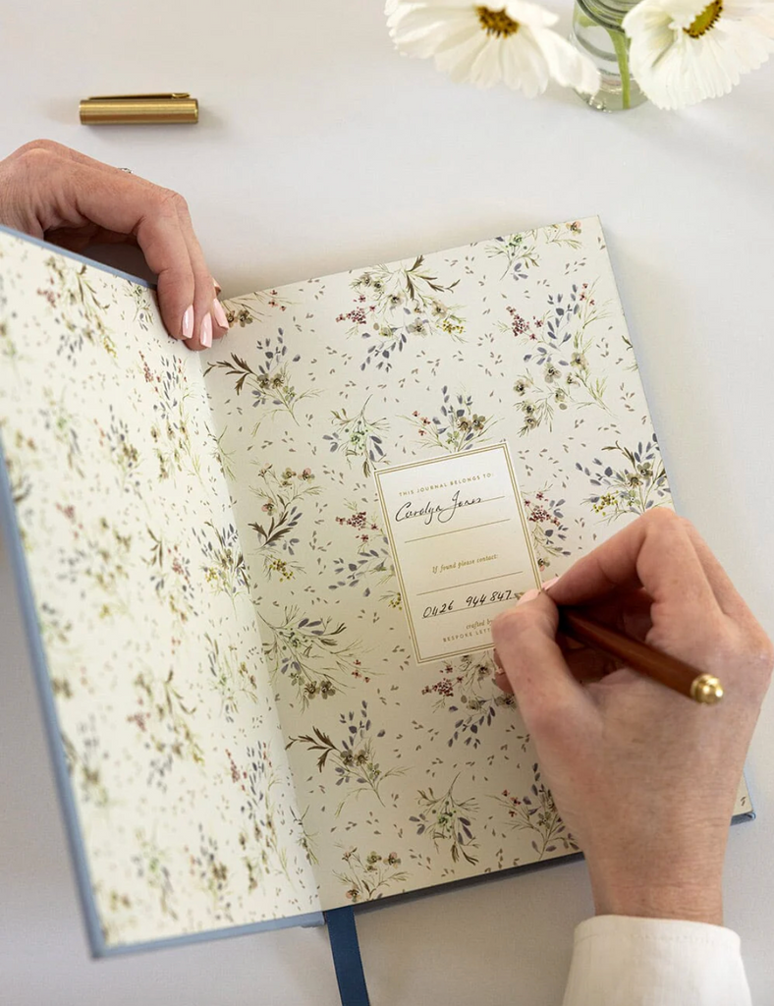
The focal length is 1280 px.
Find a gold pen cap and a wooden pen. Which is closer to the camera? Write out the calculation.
Gold pen cap: at (138, 109), depth ≈ 48.8 cm
Wooden pen: at (641, 657), depth ≈ 36.5 cm
Depths: 36.5 < 48.8
Answer: wooden pen
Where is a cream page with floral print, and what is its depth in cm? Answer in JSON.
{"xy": [331, 546], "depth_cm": 44.7}
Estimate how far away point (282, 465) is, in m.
0.453
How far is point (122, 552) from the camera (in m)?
0.361
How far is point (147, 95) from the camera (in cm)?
48.9
